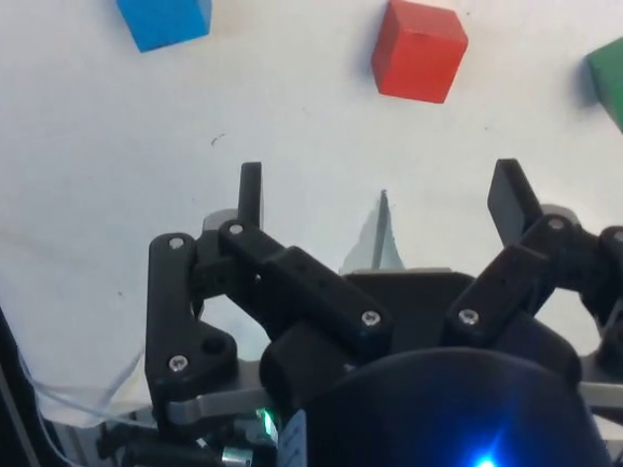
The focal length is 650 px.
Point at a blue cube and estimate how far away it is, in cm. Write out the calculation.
Location: (157, 22)
Edge pixels: (128, 25), (209, 25)
Apparent span = 209 − 128 = 81 px
True span ≈ 5.2 cm
Depth = focal length × true span ÷ apparent span = 650 × 5.2 ÷ 81 = 41.7 cm
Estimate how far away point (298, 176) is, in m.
0.578
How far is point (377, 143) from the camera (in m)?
0.556
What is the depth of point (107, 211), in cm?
60.0
